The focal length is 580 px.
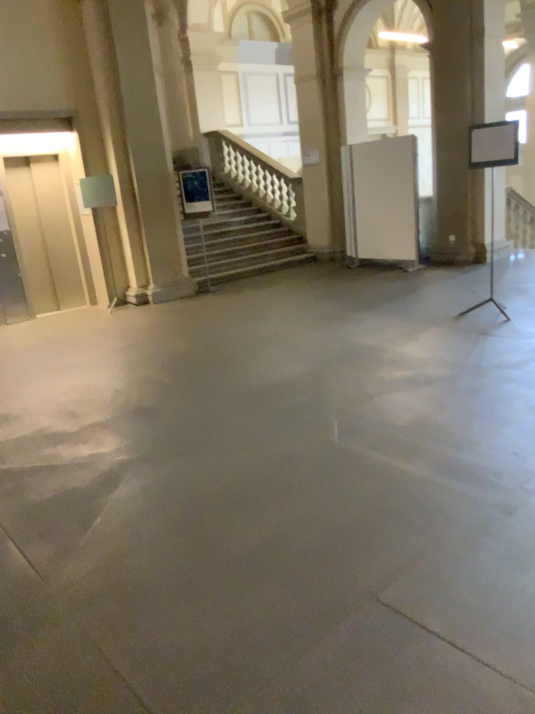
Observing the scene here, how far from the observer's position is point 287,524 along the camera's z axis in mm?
2693

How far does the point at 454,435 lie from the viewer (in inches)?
133

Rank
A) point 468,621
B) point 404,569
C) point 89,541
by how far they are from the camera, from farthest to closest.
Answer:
point 89,541, point 404,569, point 468,621

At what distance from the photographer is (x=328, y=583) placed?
7.48 feet

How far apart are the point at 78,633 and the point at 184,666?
466 mm

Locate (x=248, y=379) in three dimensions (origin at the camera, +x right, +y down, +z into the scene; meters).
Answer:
(-0.15, 0.24, 4.70)

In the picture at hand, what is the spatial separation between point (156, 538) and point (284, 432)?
3.98ft

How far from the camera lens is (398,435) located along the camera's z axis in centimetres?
346

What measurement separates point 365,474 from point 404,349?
84.2 inches

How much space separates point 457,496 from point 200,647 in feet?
4.57

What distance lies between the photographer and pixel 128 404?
14.7 ft

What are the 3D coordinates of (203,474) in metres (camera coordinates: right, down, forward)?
(-0.35, 0.69, 3.24)

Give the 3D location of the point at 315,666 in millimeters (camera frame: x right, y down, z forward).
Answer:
(157, 1025, 1889)

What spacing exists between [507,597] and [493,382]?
2.19 metres

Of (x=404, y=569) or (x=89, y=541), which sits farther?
(x=89, y=541)

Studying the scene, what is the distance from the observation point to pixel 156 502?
3.00m

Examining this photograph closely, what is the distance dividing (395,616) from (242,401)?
92.4 inches

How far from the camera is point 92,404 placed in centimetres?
455

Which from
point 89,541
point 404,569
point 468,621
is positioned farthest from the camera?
point 89,541

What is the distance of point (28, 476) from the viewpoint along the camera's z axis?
3447mm

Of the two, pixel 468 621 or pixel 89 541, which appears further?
pixel 89 541

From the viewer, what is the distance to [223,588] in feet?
7.57
